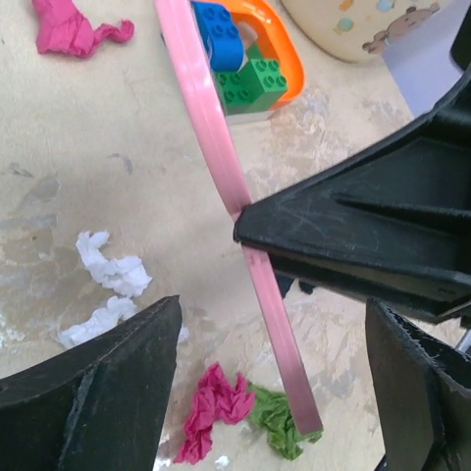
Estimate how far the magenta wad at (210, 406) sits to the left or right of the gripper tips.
left by 4.7 cm
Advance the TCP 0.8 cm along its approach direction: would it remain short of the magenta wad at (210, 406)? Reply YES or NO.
YES
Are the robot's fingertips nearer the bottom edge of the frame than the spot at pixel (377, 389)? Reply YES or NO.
NO
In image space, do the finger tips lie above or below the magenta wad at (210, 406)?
above
